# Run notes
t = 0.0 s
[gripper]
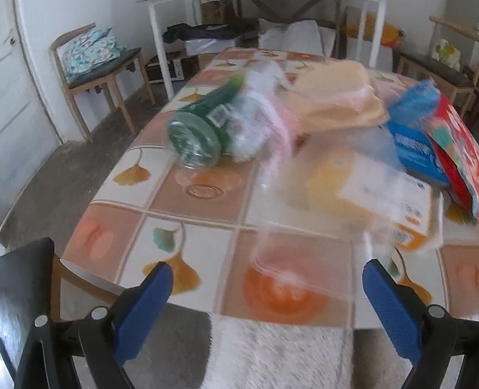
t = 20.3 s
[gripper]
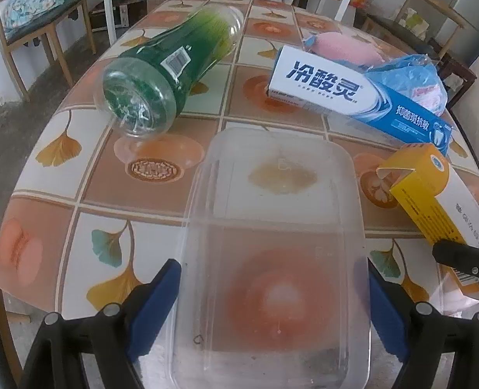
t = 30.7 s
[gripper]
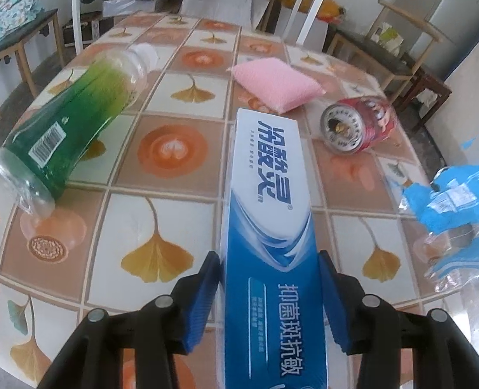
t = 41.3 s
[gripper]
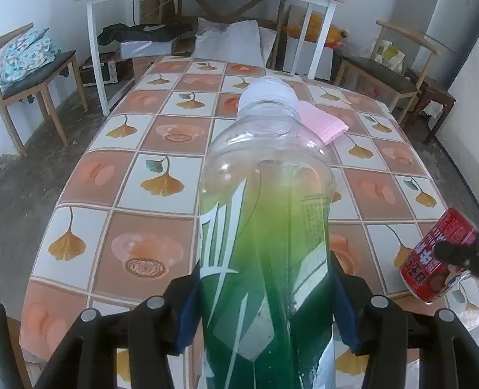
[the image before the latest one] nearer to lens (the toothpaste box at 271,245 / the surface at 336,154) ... the toothpaste box at 271,245
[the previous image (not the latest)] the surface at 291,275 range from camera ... 10 centimeters
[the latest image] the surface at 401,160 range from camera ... 36 centimeters
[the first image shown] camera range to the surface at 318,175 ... 20 centimeters
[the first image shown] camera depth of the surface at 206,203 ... 24 centimeters
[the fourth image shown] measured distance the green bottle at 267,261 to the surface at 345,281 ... 3 centimeters
